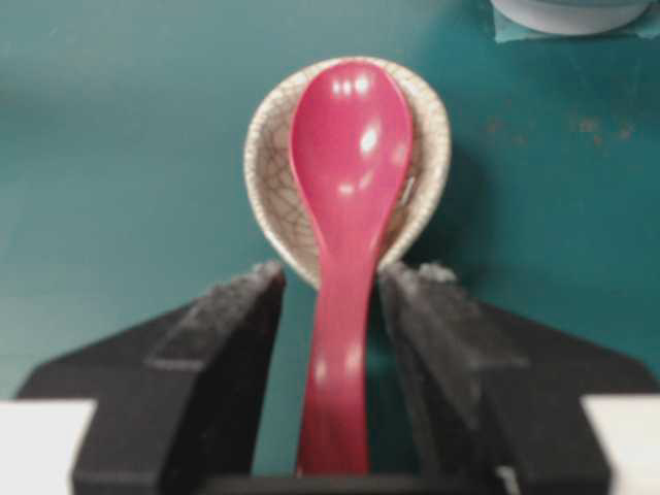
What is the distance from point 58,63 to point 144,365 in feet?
0.799

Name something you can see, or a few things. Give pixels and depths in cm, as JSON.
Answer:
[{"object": "handle", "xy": [335, 392], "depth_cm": 14.9}]

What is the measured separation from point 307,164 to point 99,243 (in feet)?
0.259

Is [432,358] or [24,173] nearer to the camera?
[432,358]

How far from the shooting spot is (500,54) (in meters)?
0.264

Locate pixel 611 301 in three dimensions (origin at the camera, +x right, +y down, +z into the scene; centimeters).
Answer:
(8.5, 1.3, 19.9)

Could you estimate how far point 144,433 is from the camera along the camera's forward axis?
3.12 inches

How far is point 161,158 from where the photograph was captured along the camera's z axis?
0.254 meters

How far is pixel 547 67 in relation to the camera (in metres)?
0.257

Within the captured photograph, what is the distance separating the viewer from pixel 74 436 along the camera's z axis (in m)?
0.078

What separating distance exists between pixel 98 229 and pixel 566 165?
6.47 inches

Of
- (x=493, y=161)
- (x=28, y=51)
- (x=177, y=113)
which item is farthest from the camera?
(x=28, y=51)

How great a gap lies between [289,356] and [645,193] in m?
0.127

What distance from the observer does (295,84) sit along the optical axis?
226 mm

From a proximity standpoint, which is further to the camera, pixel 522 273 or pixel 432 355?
pixel 522 273

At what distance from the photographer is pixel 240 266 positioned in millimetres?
221

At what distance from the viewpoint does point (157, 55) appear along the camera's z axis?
0.950ft

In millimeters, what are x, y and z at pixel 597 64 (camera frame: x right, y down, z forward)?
(103, -73, 254)
